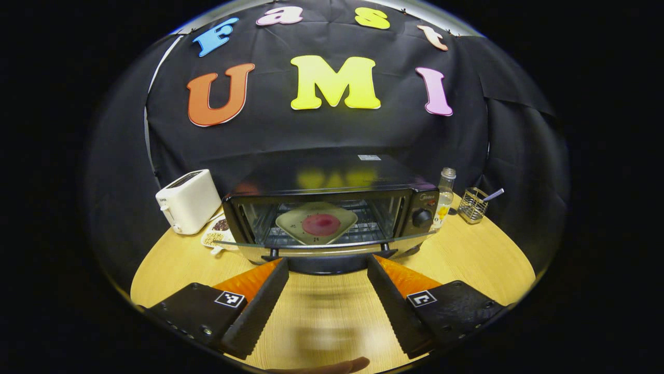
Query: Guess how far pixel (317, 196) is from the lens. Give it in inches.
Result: I'd say 8.1 in.
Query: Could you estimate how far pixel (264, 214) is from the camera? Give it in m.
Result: Maybe 0.304 m.
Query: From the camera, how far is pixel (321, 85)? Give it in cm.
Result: Depth: 48.1 cm.
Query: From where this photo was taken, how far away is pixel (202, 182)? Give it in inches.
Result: Pixel (202, 182) sits about 15.7 in away.
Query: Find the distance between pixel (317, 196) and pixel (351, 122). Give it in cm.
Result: Straight line: 44.9 cm.
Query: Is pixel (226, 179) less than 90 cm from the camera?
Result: yes
